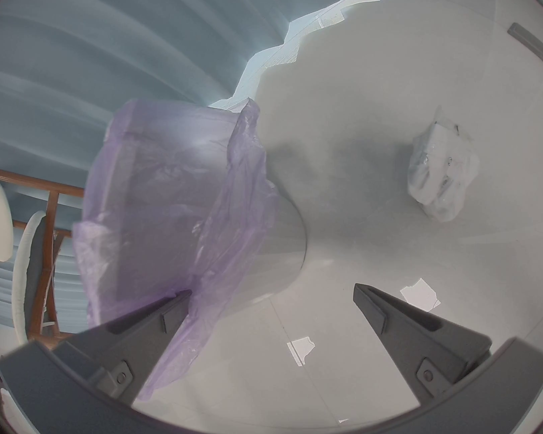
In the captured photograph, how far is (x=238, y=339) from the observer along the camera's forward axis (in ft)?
1.020

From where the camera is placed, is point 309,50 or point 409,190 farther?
point 309,50

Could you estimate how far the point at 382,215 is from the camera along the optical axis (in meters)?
0.200

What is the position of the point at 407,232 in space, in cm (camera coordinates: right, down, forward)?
(16.6, 2.1, 17.7)

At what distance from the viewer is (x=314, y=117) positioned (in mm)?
282

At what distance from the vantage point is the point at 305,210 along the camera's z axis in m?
0.267

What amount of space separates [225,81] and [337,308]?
56.1 cm

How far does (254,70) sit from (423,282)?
0.611m

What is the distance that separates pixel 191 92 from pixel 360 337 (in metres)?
0.673

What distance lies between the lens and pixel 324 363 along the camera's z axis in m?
0.206

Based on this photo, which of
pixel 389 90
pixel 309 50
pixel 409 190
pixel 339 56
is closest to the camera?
pixel 409 190

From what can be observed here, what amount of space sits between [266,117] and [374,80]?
234 millimetres

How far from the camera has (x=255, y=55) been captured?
400 millimetres

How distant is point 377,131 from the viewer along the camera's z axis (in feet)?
0.703

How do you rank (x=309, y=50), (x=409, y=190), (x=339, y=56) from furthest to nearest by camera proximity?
1. (x=309, y=50)
2. (x=339, y=56)
3. (x=409, y=190)

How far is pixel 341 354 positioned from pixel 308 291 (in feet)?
0.345

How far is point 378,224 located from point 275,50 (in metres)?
0.534

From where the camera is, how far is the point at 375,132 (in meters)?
0.216

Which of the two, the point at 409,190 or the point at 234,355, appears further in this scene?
the point at 234,355

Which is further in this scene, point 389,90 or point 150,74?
point 150,74

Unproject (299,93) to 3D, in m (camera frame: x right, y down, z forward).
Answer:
(0.058, -0.260, 0.312)

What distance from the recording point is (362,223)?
21.4cm

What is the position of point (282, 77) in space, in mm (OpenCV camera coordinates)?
(25, -339, 347)
